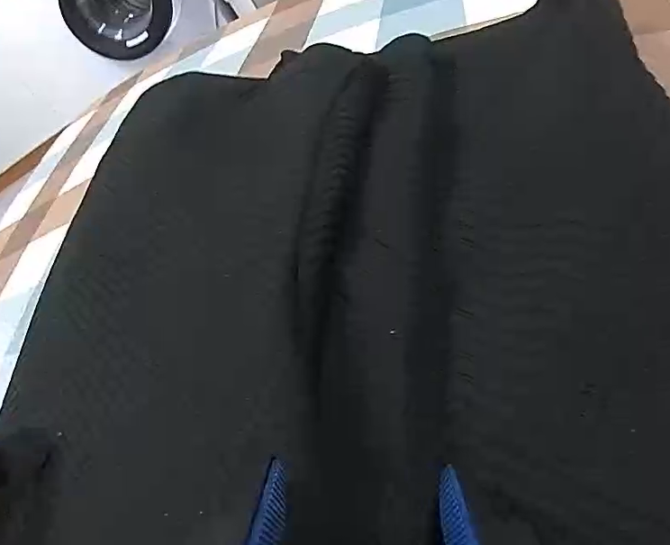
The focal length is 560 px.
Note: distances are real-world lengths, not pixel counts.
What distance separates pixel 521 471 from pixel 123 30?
6.970 ft

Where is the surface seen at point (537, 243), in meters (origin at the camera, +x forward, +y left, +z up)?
(0.169, -0.064, 0.010)

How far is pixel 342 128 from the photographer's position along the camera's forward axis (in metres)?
0.24

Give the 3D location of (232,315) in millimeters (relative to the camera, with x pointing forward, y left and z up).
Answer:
(205, 38, -16)

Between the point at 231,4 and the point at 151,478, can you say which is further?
the point at 231,4

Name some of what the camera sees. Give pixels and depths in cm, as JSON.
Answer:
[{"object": "black knitted garment", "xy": [427, 295], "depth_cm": 17.3}]

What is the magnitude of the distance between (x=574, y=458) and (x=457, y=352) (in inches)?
1.88

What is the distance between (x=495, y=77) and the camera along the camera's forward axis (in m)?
0.24

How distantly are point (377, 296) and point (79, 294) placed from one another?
170 millimetres

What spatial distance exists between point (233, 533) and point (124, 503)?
0.12m

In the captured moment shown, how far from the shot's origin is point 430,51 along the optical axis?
0.897 feet

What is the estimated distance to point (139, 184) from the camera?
0.30 meters

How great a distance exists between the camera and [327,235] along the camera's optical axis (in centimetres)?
20.5

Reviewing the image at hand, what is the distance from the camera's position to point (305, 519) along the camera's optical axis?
0.14 m

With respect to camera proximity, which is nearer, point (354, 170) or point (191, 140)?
point (354, 170)

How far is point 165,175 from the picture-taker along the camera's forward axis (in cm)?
29.8

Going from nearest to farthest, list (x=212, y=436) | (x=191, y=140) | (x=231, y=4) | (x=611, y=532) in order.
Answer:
1. (x=611, y=532)
2. (x=212, y=436)
3. (x=191, y=140)
4. (x=231, y=4)

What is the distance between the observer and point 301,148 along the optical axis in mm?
251
